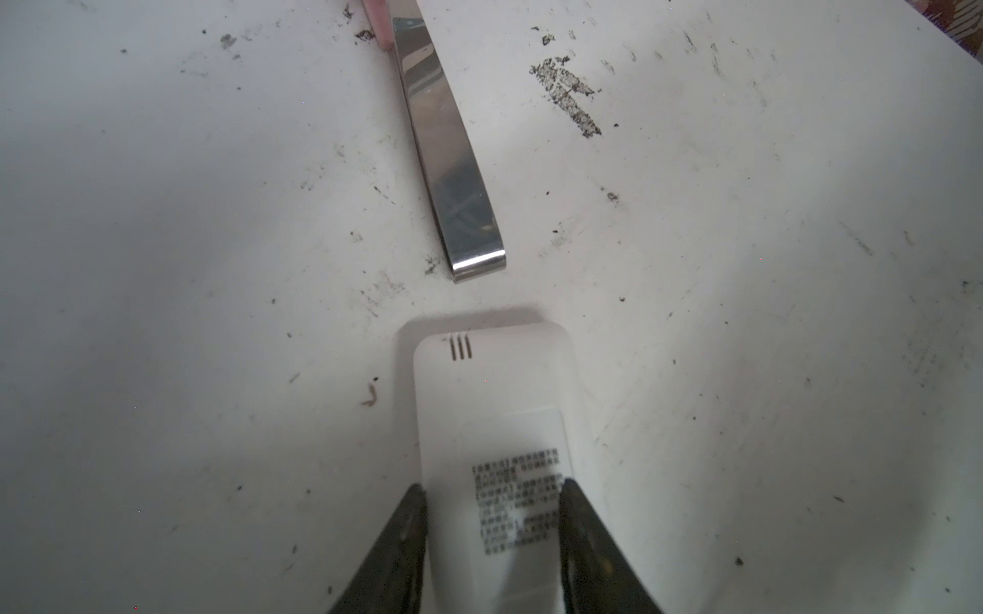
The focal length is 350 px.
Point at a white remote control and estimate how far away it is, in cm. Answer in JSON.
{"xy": [492, 404], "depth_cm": 10.2}
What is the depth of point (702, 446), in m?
0.125
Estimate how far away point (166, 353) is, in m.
0.107
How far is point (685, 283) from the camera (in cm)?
14.5
